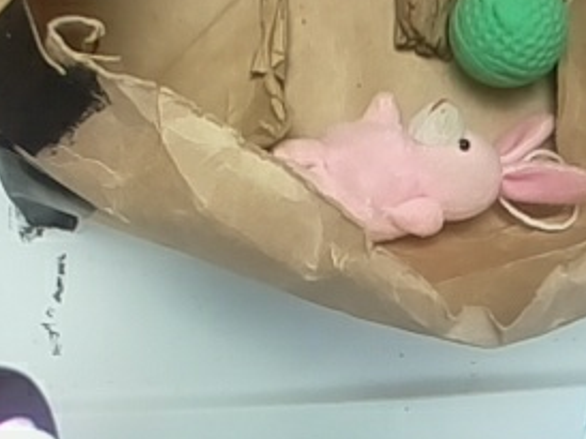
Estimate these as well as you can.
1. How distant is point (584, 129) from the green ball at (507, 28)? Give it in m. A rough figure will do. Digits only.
0.05
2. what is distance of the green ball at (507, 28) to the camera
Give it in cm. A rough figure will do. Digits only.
22
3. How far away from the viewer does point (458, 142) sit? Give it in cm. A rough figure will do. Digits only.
23
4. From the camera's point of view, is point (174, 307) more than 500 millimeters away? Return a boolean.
false
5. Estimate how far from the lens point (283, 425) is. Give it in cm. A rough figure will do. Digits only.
26
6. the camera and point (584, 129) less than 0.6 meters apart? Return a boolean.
true
